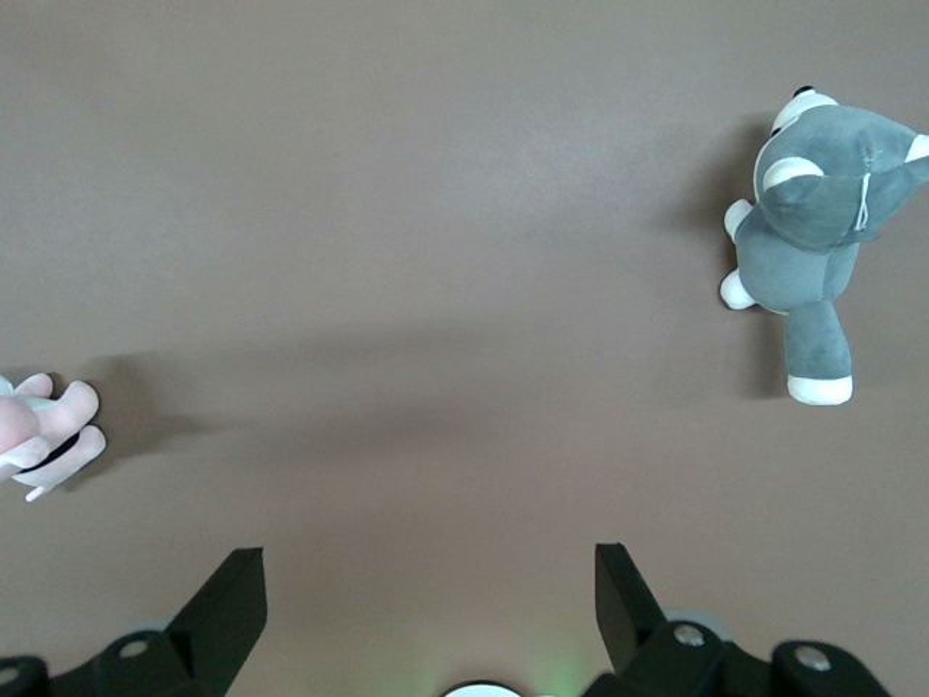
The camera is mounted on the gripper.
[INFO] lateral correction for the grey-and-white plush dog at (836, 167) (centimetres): 30 right
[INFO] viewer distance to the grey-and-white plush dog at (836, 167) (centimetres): 43
